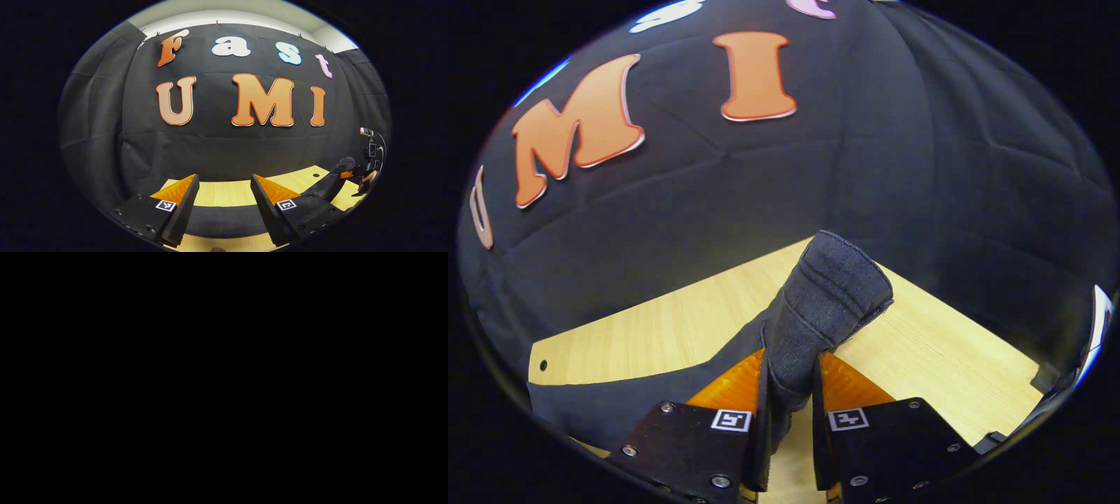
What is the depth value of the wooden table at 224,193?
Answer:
53.6 centimeters.
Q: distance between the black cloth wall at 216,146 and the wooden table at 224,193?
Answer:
Best guess: 31.7 centimeters.
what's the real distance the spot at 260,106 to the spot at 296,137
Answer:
approx 34.0 centimeters
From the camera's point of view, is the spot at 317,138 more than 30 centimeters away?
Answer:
Yes.
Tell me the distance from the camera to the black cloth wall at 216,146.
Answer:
That's 63.4 centimeters.
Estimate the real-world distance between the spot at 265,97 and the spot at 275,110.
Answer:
I'd say 10.3 centimeters.
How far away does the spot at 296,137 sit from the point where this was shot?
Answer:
Somewhere near 61.5 centimeters.
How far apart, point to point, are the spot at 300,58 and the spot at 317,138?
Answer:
Just about 66.6 centimeters.
